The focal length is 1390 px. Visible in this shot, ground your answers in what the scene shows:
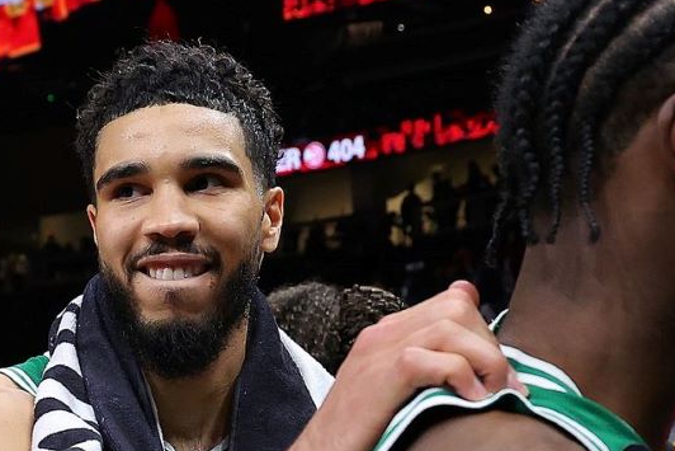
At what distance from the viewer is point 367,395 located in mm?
1350

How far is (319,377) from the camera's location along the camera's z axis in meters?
2.53

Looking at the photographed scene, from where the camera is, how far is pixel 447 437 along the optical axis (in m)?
1.19

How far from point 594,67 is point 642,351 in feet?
0.90

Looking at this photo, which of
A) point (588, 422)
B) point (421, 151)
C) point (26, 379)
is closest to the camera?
point (588, 422)

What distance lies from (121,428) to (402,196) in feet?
81.7

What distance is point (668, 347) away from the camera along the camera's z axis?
1316mm

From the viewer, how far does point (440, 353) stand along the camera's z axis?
129cm

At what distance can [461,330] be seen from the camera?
130 centimetres

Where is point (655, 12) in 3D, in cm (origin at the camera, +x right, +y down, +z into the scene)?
(30, -20, 133)

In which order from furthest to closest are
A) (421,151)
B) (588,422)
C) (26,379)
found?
(421,151)
(26,379)
(588,422)

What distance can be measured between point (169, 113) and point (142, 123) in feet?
0.16

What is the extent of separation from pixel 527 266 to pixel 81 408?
3.21ft

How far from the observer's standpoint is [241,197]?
2.37 meters

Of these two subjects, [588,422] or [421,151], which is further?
[421,151]

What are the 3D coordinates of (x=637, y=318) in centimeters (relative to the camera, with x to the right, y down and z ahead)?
(29, 9, 131)

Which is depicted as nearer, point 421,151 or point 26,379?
point 26,379

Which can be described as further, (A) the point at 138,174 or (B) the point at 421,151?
(B) the point at 421,151

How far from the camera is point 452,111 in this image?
24707 millimetres

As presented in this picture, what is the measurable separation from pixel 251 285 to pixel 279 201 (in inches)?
8.0

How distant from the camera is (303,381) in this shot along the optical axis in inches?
96.9

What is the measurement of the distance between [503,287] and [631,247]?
14.2 metres

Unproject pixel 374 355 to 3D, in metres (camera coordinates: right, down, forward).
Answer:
(0.04, 0.13, 1.39)
